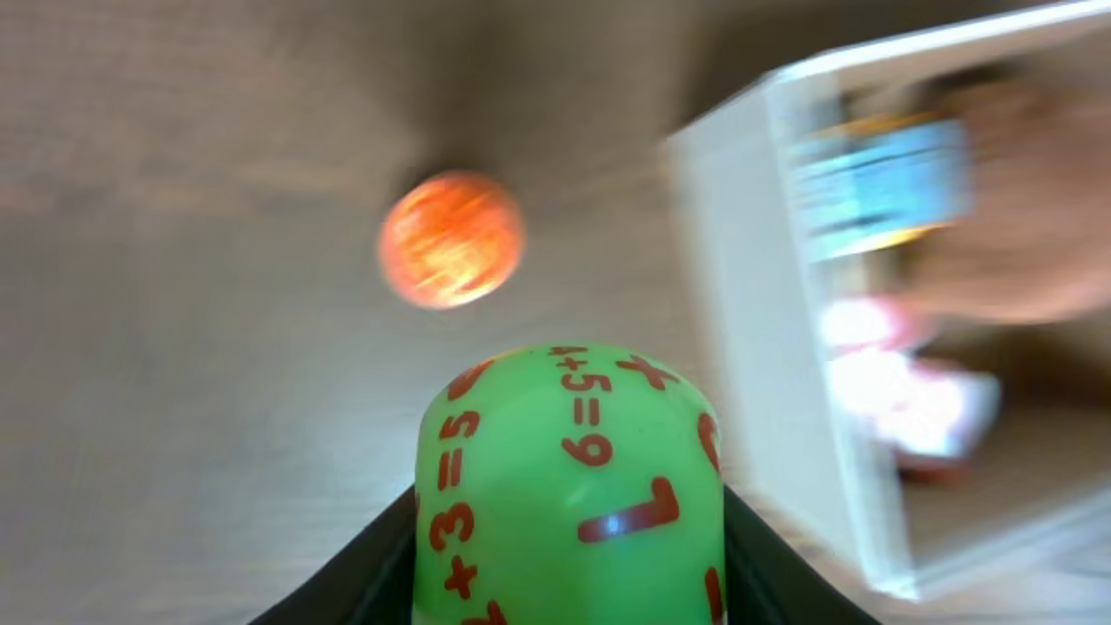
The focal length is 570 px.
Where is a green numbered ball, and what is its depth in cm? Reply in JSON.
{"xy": [573, 535], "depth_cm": 6.7}
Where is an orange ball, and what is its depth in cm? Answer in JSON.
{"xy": [453, 231], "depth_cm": 22.8}
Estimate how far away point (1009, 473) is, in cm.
25.1
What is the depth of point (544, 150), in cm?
25.9
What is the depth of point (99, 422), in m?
0.23
